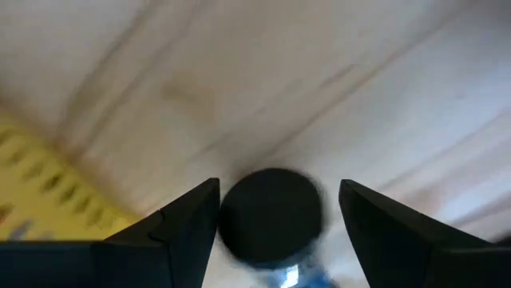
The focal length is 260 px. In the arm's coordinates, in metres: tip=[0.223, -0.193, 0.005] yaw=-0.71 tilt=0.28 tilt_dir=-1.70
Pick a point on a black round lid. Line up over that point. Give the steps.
Black round lid: at (270, 221)
Where the gripper would land: (281, 190)
Error right in the image ~ -0.007 m
Error up in the image ~ -0.004 m
Image right, in the arm's axes = (cos(yaw), sin(yaw)) = (cos(-0.71), sin(-0.71)) = (0.758, -0.652)
Image up, in the arm's axes = (-sin(yaw), cos(yaw)) = (0.652, 0.758)
Move = error right * image right + error up * image up = -0.007 * (0.758, -0.652) + (-0.004) * (0.652, 0.758) = (-0.008, 0.002) m
Goal = tip + move = (0.223, -0.193) + (-0.008, 0.002) = (0.215, -0.191) m
Length of the move = sqrt((-0.008)**2 + 0.002**2) = 0.008 m
Lined up to begin with (within 0.02 m)? 0.008 < 0.02, so yes
